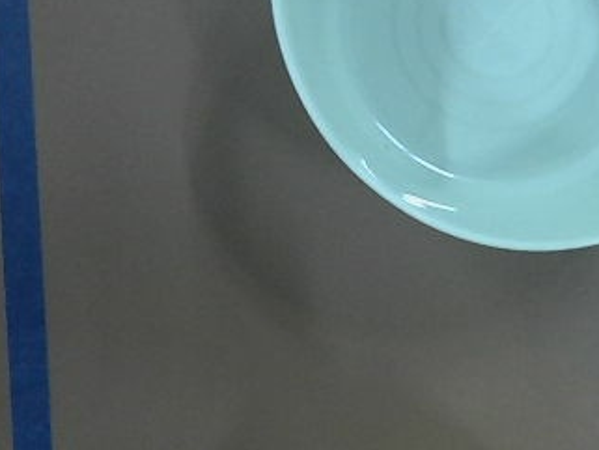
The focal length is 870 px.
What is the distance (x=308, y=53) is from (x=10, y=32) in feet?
0.27

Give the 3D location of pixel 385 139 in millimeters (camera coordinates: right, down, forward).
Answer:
(23, -23, 232)

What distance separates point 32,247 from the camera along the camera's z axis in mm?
235

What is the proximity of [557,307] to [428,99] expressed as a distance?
0.07m

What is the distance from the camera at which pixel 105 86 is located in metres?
0.23

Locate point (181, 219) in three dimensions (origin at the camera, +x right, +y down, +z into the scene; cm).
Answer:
(-3.1, -0.1, 23.5)

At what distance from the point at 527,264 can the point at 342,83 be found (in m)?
0.07

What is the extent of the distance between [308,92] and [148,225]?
0.228ft

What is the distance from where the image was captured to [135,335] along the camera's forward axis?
0.24 m

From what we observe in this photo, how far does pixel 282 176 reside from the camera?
23.5cm

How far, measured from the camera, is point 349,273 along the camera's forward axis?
0.23 metres

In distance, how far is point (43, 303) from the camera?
0.773ft

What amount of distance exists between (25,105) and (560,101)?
0.468 ft

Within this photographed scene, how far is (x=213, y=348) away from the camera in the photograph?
0.773 feet

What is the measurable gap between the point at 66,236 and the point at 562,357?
138 millimetres

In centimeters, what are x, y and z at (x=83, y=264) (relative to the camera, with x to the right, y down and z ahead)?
(-5.7, 1.0, 23.6)

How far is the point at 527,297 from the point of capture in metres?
0.23

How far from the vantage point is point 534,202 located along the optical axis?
222 millimetres
